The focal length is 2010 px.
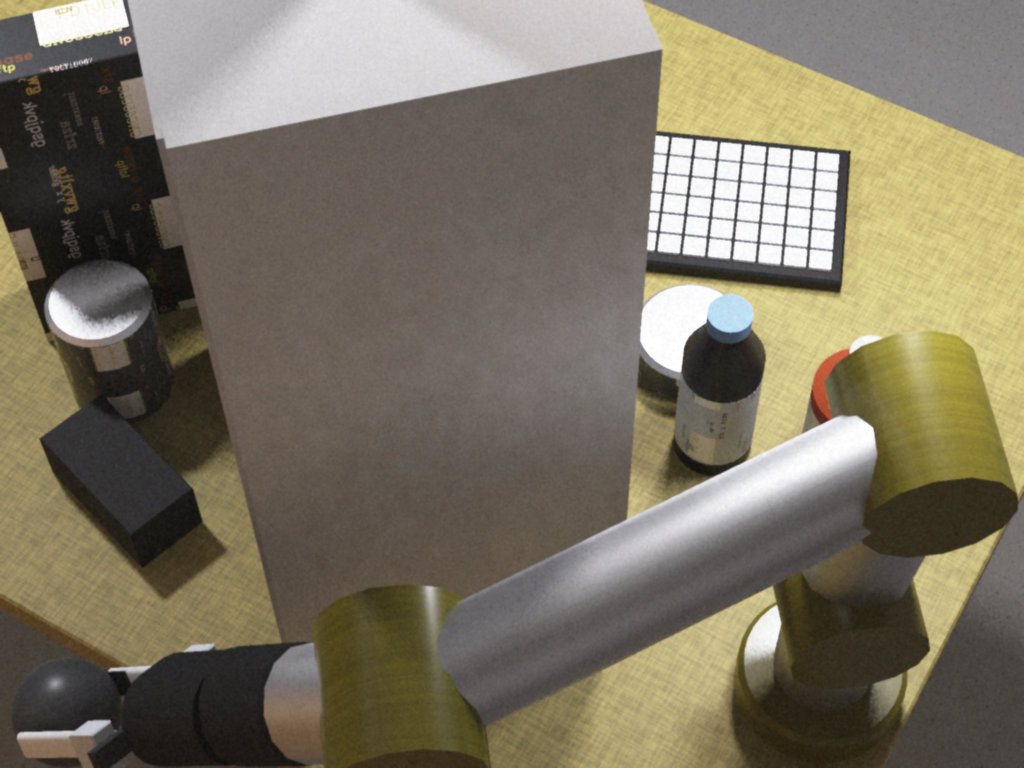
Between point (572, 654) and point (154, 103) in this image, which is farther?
point (572, 654)

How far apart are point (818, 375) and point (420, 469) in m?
0.337

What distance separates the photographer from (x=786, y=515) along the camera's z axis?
1040mm

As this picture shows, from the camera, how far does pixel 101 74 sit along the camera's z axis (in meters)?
1.286

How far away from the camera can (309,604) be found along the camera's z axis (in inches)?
49.07

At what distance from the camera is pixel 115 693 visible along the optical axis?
1227 millimetres

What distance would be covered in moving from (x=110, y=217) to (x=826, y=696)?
0.588 m

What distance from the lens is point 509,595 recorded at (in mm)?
1036

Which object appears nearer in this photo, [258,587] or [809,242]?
[258,587]

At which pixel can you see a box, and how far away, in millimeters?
(121, 480), 1377 millimeters

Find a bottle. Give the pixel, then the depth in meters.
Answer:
[719,389], 1.335 meters

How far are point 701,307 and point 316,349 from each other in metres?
0.507

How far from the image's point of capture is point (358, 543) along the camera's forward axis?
1.198m

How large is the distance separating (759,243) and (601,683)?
0.378m

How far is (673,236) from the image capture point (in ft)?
4.999

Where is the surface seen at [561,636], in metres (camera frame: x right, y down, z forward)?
(0.025, 0.129, 1.024)

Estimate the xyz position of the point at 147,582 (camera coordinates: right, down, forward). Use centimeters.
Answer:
(-25.2, 13.7, 138.9)

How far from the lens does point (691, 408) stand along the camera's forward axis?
1371 mm

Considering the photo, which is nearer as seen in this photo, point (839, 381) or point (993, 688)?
point (839, 381)
